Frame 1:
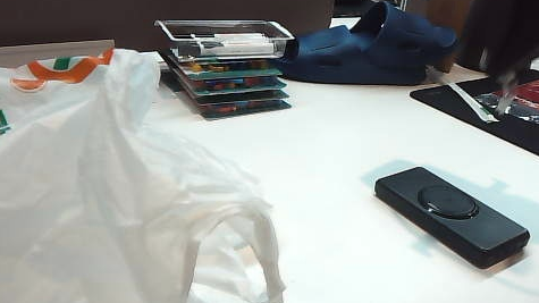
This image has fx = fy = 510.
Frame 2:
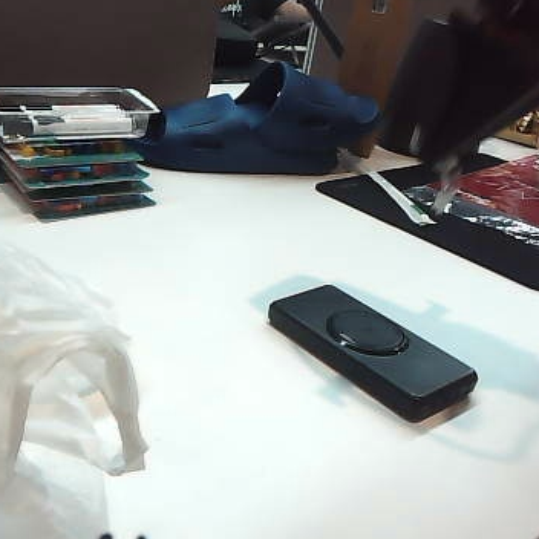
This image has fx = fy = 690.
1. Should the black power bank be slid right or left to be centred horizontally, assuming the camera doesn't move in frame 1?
Left
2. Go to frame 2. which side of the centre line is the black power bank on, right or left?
Right
